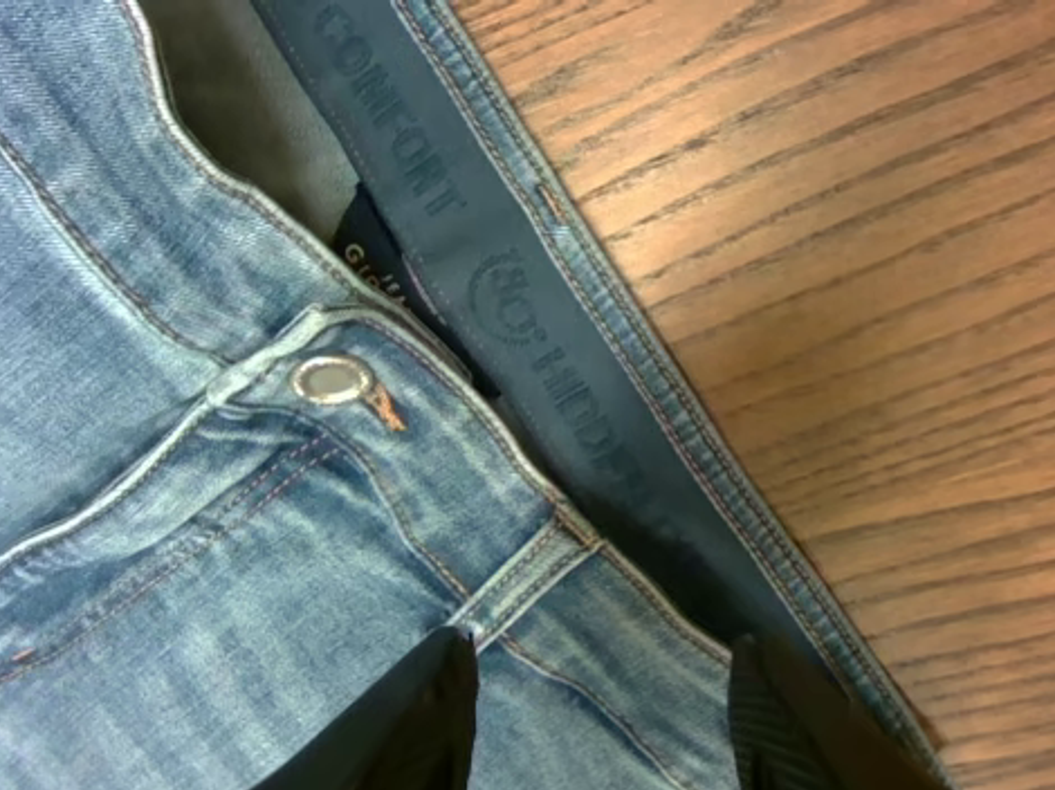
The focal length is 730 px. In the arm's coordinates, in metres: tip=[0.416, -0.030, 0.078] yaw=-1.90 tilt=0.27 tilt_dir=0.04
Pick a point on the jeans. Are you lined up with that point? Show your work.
Jeans: pixel (225, 492)
Spot straight below the gripper: (636, 483)
Offset right in the picture ≈ -0.099 m
Offset up in the picture ≈ -0.002 m
Picture right, in the arm's axes = (cos(yaw), sin(yaw)) = (cos(-1.90), sin(-1.90)) = (-0.323, -0.946)
Picture up, in the arm's axes = (-sin(yaw), cos(yaw)) = (0.946, -0.323)
Move = offset right · picture right + offset up · picture up = -0.099 · (-0.323, -0.946) + (-0.002) · (0.946, -0.323) = (0.030, 0.094) m
Goal = tip + move = (0.416, -0.030) + (0.030, 0.094) = (0.446, 0.064) m
Distance to move = √(0.030² + 0.094²) = 0.099 m
Lined up (within 0.02 m)? 0.099 ≥ 0.02, so no
